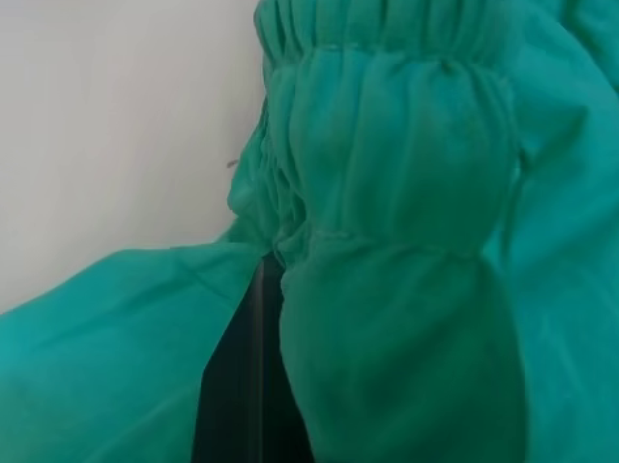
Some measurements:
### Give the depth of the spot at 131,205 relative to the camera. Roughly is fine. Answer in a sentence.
The camera sees the spot at 131,205 at a depth of 8 inches.

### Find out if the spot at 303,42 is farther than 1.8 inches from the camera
Yes

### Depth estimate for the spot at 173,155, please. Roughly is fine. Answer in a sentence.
Relative to the camera, the spot at 173,155 sits at a depth of 9 inches.

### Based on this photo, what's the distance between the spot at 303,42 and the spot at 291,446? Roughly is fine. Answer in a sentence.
The spot at 303,42 and the spot at 291,446 sit about 2 inches from each other.

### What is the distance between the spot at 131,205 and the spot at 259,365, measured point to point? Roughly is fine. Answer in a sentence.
The vector from the spot at 131,205 to the spot at 259,365 has a length of 6 inches.

